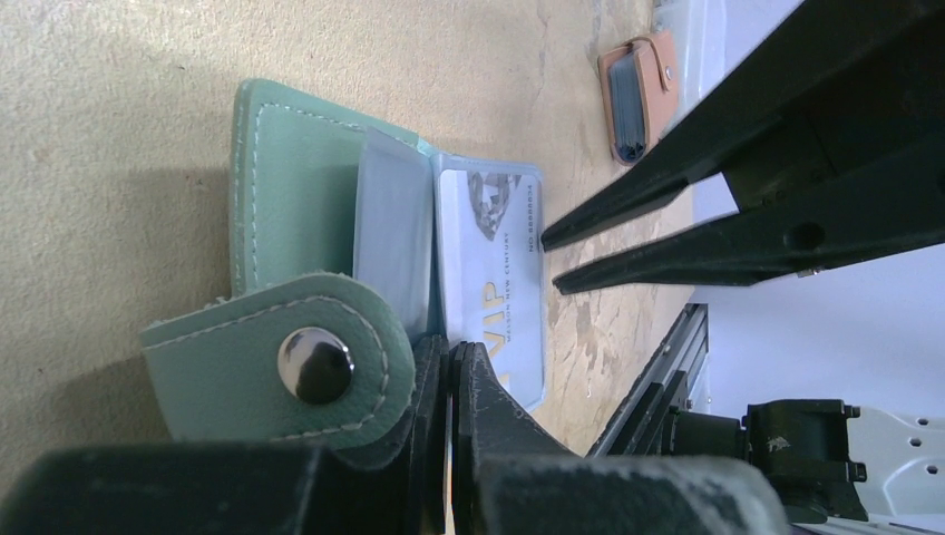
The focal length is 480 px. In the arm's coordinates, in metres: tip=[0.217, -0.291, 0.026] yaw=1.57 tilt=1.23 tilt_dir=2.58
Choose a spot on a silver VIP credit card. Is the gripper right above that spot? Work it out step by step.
Silver VIP credit card: at (490, 279)
Spot straight below the gripper: (406, 346)
Gap right in the picture ≈ 0.014 m
Gap up in the picture ≈ 0.022 m
Picture right, in the arm's axes = (cos(yaw), sin(yaw)) = (cos(1.57), sin(1.57)) = (0.001, 1.000)
Picture up, in the arm's axes = (-sin(yaw), cos(yaw)) = (-1.000, 0.001)
Move = gap right × picture right + gap up × picture up = 0.014 × (0.001, 1.000) + 0.022 × (-1.000, 0.001) = (-0.022, 0.014) m
Goal = tip + move = (0.217, -0.291) + (-0.022, 0.014) = (0.195, -0.277) m
Length of the move = √((-0.022)² + 0.014²) = 0.026 m
Lined up (within 0.02 m)? 0.026 ≥ 0.02, so no
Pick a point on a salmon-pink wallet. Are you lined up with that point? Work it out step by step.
Salmon-pink wallet: at (637, 95)
Spot straight below the gripper: (406, 346)
Gap right in the picture ≈ 0.188 m
Gap up in the picture ≈ 0.152 m
Picture right, in the arm's axes = (cos(yaw), sin(yaw)) = (cos(1.57), sin(1.57)) = (0.001, 1.000)
Picture up, in the arm's axes = (-sin(yaw), cos(yaw)) = (-1.000, 0.001)
Move = gap right × picture right + gap up × picture up = 0.188 × (0.001, 1.000) + 0.152 × (-1.000, 0.001) = (-0.152, 0.188) m
Goal = tip + move = (0.217, -0.291) + (-0.152, 0.188) = (0.065, -0.103) m
Length of the move = √((-0.152)² + 0.188²) = 0.242 m
Lined up (within 0.02 m)? 0.242 ≥ 0.02, so no
